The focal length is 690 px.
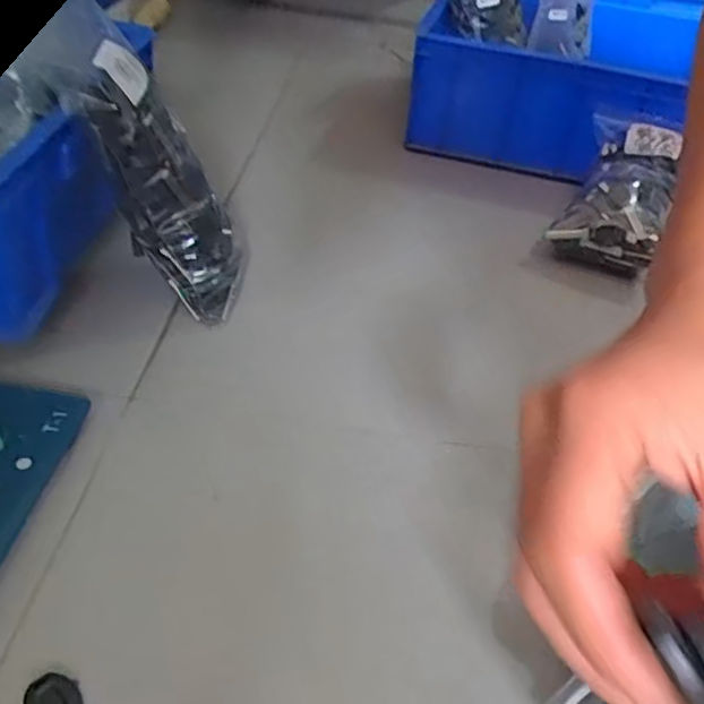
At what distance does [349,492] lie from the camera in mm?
484

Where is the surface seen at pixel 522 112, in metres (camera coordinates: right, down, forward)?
(0.200, -0.281, 0.817)

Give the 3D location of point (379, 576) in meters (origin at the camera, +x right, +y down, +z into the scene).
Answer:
(0.018, 0.142, 0.440)

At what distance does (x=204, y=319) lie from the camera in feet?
1.950

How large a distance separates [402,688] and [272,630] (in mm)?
85

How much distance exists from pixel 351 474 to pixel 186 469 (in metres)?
0.115

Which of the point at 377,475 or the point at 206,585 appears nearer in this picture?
the point at 206,585

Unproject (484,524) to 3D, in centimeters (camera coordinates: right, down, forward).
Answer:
(8.9, 11.6, 46.5)

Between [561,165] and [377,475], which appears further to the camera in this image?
[561,165]

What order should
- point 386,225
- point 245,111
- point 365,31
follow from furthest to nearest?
point 365,31, point 245,111, point 386,225

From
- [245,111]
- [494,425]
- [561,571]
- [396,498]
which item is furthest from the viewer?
[245,111]

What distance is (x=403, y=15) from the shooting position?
1249 millimetres

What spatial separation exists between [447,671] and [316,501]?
137 millimetres

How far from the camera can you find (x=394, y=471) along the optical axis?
499mm

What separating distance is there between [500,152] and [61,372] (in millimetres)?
576

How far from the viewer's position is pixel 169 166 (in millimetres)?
522

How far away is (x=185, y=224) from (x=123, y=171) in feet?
0.203

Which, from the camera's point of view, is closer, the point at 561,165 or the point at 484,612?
the point at 484,612

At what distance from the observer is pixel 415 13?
49.58 inches

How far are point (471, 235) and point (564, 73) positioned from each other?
22.2 centimetres

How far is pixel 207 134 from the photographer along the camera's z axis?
1.126 metres

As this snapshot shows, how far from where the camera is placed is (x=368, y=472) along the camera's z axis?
1.634 ft

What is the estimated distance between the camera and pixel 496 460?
0.505m
